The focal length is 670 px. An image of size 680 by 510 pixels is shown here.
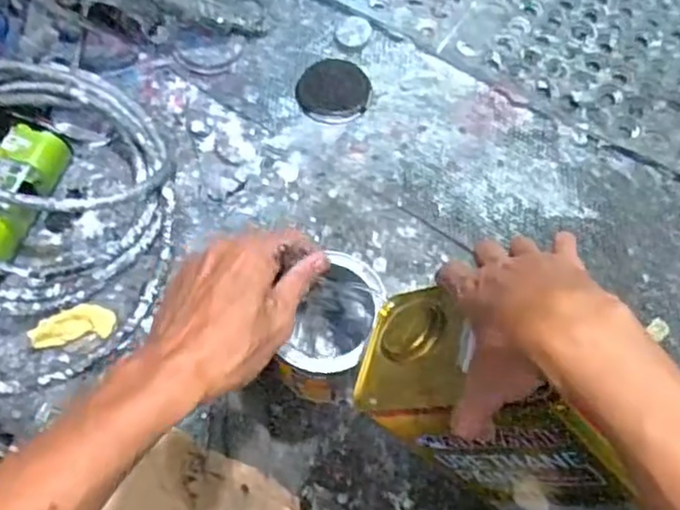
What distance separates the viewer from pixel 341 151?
0.799m

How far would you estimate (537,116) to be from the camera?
0.827 m

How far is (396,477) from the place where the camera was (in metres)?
0.653

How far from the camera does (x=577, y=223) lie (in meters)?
0.768

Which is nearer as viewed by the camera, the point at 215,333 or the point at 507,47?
the point at 215,333

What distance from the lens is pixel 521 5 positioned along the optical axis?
34.98 inches

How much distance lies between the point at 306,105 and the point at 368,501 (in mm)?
461

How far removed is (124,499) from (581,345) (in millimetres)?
475

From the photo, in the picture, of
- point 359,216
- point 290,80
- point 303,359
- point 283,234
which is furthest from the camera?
point 290,80

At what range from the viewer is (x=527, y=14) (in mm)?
881

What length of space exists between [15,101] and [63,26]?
11.4cm

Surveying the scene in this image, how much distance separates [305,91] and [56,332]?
1.324ft

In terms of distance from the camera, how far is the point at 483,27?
0.865 metres

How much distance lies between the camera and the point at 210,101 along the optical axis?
83.8 centimetres

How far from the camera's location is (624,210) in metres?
0.771

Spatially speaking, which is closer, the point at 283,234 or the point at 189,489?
the point at 283,234

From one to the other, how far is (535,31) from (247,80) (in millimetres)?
377

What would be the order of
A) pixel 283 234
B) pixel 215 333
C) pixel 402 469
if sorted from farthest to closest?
pixel 402 469, pixel 283 234, pixel 215 333

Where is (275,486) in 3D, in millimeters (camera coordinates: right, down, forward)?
(-61, 218, 634)

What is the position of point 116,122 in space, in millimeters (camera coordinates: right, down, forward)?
(-257, -152, 775)

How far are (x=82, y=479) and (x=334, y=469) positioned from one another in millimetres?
379

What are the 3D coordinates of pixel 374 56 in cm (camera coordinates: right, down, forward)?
(4.4, -25.5, 86.0)

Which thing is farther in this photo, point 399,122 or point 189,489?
point 399,122
